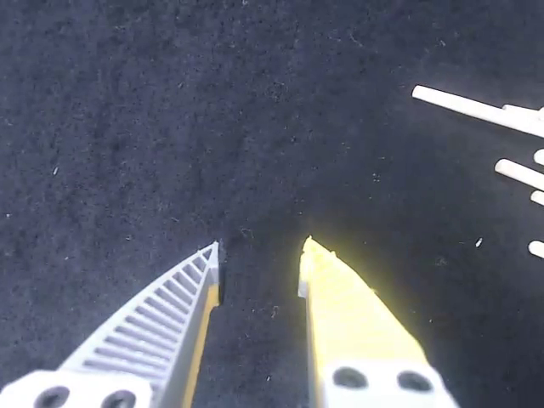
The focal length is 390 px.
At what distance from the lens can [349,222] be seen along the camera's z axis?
0.157 meters

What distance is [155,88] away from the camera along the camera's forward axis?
155 millimetres

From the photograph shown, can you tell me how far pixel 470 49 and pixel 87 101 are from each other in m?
0.155

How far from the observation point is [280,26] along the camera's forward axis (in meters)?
0.155

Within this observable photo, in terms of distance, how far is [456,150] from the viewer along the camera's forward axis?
0.157 metres

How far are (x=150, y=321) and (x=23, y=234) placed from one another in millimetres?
95

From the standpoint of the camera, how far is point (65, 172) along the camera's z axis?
15.5 cm

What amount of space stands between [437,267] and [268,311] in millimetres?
71

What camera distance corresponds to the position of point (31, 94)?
0.506 feet

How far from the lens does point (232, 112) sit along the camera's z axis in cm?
15.5

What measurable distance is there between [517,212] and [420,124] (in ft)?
0.173

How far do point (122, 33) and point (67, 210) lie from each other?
0.242 ft

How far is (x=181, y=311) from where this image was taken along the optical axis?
0.096 meters

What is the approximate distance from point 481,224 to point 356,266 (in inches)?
2.09

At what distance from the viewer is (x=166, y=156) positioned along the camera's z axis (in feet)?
0.508

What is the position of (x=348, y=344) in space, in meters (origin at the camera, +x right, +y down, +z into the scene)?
(0.019, 0.032, 0.085)

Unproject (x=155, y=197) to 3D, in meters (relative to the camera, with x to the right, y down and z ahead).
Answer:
(-0.043, 0.000, 0.155)

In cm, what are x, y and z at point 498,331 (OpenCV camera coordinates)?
(9.6, 5.4, 15.7)
